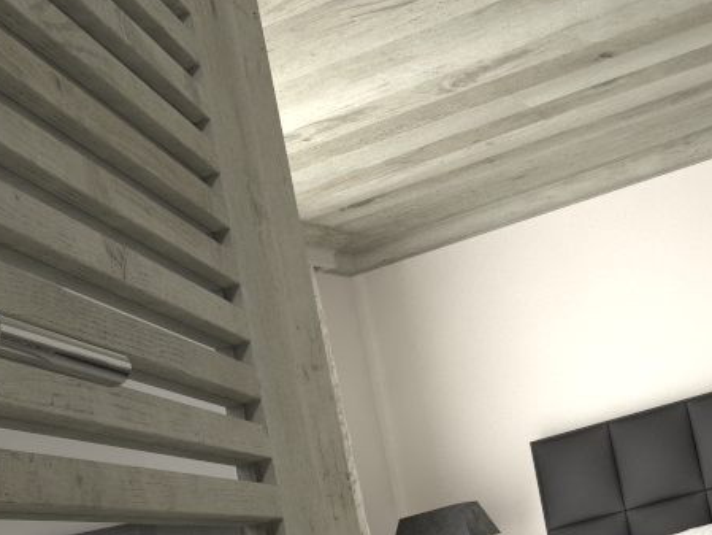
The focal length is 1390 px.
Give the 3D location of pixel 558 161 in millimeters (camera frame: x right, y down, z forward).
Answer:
(905, -483, 6269)

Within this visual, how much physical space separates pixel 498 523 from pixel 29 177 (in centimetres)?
577

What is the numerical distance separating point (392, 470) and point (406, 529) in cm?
61

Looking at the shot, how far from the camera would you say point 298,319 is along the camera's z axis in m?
1.87

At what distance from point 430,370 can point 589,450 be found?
3.26 ft

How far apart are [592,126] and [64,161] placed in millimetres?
4833

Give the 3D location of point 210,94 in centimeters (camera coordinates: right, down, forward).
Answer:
(-16, -20, 169)

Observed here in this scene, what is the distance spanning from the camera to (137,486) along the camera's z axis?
117 centimetres

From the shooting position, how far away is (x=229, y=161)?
170 centimetres

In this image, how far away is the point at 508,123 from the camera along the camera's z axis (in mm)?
5621

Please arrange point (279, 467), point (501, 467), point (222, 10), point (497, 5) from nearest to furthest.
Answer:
1. point (279, 467)
2. point (222, 10)
3. point (497, 5)
4. point (501, 467)

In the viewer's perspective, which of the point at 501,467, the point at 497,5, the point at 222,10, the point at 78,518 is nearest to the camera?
the point at 78,518

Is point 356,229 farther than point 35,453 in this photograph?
Yes

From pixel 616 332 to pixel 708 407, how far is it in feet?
2.04

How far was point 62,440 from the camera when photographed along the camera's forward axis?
111 cm

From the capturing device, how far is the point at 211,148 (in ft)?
5.37

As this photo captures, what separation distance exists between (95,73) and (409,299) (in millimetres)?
5805

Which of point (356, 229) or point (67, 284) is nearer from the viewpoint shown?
point (67, 284)

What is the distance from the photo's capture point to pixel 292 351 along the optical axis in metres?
1.78

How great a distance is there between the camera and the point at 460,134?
5.66 metres

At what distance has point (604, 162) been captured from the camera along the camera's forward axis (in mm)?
6423

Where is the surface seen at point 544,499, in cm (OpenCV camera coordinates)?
(86, 108, 646)

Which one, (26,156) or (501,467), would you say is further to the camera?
(501,467)
